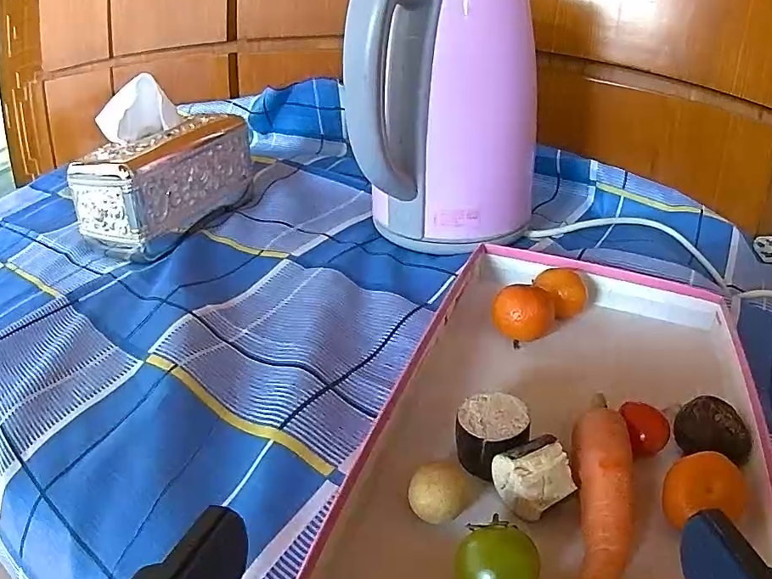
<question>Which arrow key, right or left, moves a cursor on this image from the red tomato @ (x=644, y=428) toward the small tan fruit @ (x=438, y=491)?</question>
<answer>left</answer>
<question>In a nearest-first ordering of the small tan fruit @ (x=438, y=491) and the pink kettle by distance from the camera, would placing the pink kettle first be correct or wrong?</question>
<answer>wrong</answer>
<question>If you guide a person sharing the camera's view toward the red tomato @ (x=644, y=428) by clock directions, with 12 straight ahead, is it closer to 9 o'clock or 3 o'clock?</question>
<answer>3 o'clock</answer>
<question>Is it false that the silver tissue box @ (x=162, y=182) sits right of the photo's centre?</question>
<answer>yes</answer>
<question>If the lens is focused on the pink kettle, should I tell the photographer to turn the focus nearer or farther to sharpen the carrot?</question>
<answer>nearer</answer>
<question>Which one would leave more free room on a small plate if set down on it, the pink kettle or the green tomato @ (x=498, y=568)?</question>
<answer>the green tomato</answer>
